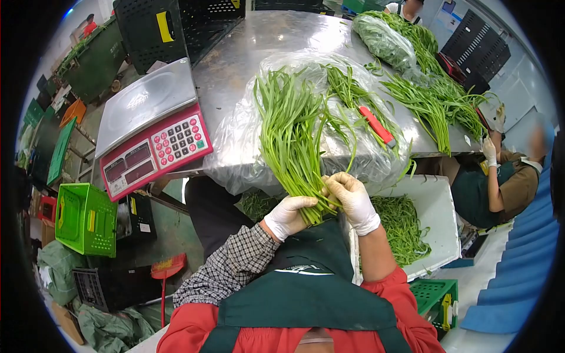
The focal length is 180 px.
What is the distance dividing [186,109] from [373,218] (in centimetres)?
41.6

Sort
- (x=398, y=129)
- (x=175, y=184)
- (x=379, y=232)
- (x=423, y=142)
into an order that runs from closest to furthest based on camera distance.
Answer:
(x=379, y=232) → (x=398, y=129) → (x=423, y=142) → (x=175, y=184)

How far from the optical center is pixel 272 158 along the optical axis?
0.333 metres

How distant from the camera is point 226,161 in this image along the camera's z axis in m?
0.360

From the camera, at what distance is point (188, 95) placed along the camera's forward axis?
11.81 inches

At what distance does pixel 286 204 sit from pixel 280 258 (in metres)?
0.124

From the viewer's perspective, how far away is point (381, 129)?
43.4 centimetres

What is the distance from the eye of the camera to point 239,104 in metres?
0.395

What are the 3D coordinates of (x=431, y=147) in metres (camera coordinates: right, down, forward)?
(0.499, -0.106, 0.481)

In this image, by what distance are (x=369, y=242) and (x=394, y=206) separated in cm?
69.8

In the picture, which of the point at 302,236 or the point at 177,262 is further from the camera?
the point at 177,262

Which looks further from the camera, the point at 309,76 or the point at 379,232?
the point at 309,76

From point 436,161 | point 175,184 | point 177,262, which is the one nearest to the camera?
point 436,161

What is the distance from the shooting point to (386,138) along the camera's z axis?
0.425m

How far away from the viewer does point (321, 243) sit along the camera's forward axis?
0.454m

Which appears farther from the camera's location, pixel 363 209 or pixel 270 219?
pixel 270 219

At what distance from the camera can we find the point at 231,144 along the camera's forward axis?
0.362m

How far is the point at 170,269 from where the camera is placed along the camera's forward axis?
0.862 metres

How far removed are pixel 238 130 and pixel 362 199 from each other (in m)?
0.282

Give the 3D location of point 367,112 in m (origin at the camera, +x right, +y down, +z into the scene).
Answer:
(0.220, -0.184, 0.452)

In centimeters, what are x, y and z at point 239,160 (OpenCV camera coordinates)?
(-10.2, -3.6, 35.8)

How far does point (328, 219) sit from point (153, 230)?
4.044ft

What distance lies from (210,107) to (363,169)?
43.5 cm
